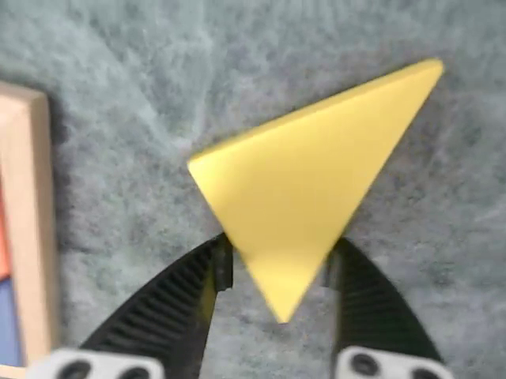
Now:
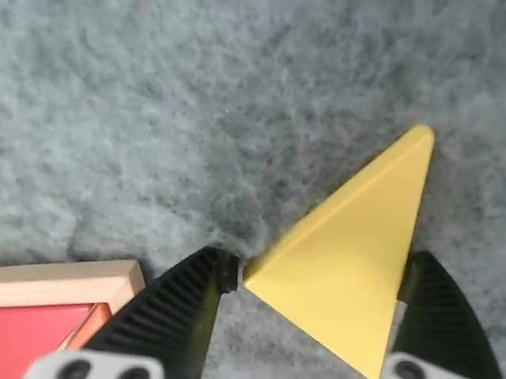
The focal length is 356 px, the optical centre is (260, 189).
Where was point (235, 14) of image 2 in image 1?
out of view
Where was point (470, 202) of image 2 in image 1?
[425, 141]
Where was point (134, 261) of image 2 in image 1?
[42, 94]
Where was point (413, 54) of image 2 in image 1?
out of view
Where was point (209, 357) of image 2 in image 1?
[103, 242]
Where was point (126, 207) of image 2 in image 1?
[50, 18]
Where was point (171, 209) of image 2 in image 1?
[104, 40]
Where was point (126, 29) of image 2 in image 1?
out of view
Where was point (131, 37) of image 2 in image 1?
out of view
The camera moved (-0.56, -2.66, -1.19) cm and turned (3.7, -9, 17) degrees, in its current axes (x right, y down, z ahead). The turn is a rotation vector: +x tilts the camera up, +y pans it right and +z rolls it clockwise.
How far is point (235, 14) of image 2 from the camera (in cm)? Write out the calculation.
Same point in image 1: out of view, so can't triangulate
Depth ≈ 8.6 cm
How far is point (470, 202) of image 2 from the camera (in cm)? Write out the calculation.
Same point in image 1: (425, 141)
Lens distortion: small
With the camera's turn undone = (425, 141) rotated by (-3.7, 9, -17) degrees = (475, 103)
Shift in y = 103 - 202 = -99 px
Pixels from centre = 103 - 189 = -86 px
Depth = (focal length * move down - pixels from centre * move ahead) / shift = (356 * (-2.66) - (-86) * (-1.19)) / (-99) = (-946.96 - 102.34) / (-99) = -1049.3 / (-99) = 10.6 cm
